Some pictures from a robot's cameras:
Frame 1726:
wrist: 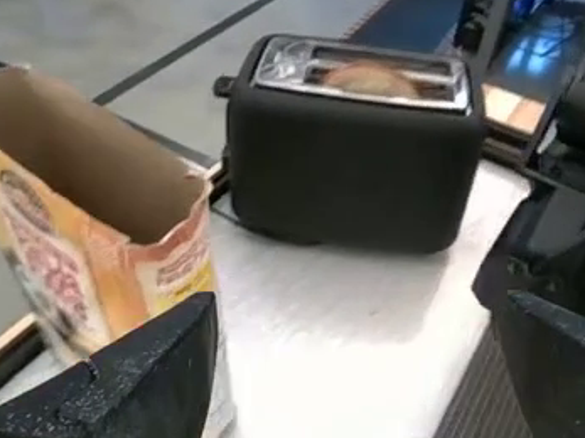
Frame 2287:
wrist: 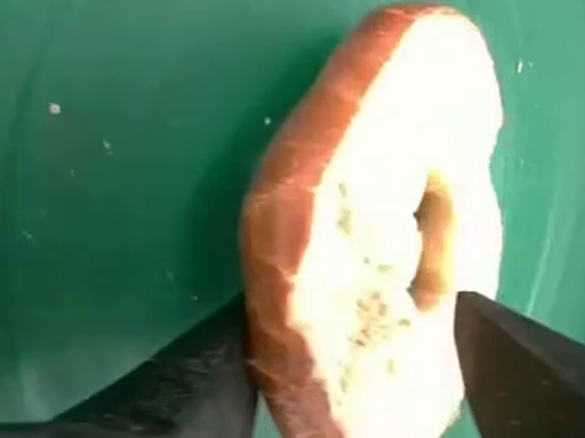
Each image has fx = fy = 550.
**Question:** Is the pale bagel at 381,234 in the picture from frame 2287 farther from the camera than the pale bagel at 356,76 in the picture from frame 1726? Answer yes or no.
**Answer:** no

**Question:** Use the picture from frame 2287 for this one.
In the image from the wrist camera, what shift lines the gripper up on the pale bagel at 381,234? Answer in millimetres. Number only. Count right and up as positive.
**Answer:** (3, 18)

